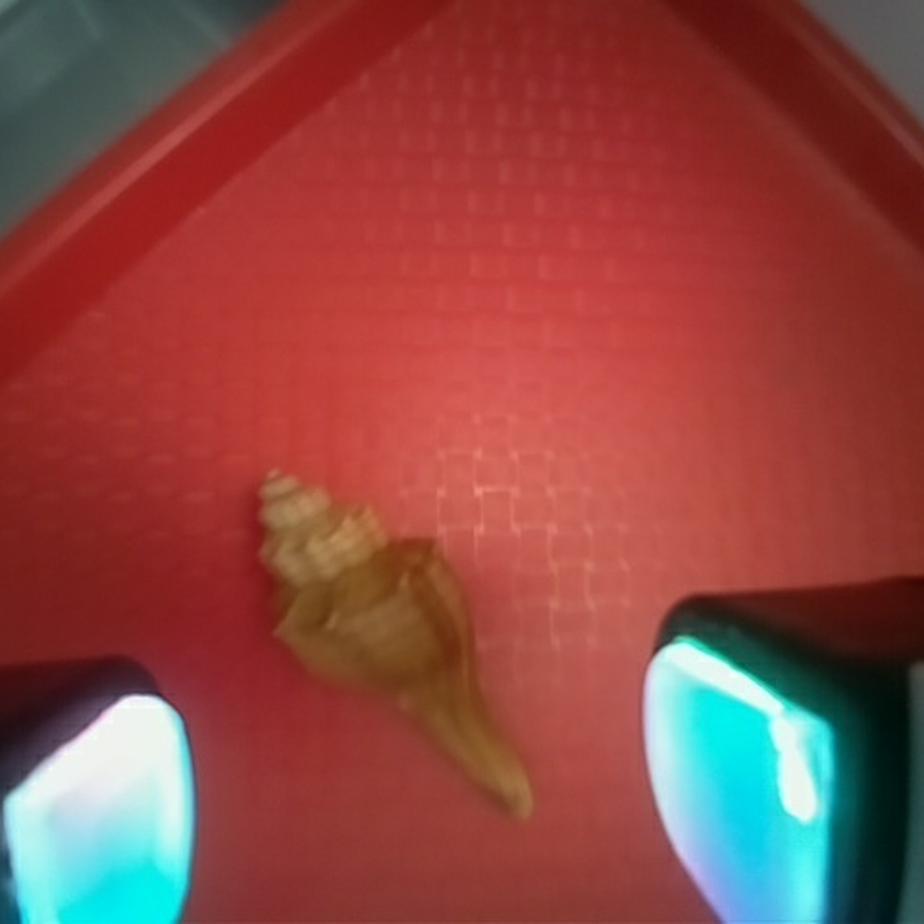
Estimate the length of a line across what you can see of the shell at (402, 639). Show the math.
Actual span ≈ 2.5 cm
Edge pixels: (369, 687), (451, 571)
Apparent span = √((451 - 369)² + (687 - 571)²) = 142 px
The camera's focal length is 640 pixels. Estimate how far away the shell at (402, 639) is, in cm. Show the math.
Depth = focal length · actual span / apparent span = 640 · 2.5 / 142 = 11.3 cm
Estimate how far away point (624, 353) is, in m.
0.15
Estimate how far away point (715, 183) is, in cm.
15.8
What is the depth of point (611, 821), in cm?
13.6
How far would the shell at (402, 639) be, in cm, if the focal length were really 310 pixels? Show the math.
Depth = focal length · actual span / apparent span = 310 · 2.5 / 142 = 5.5 cm
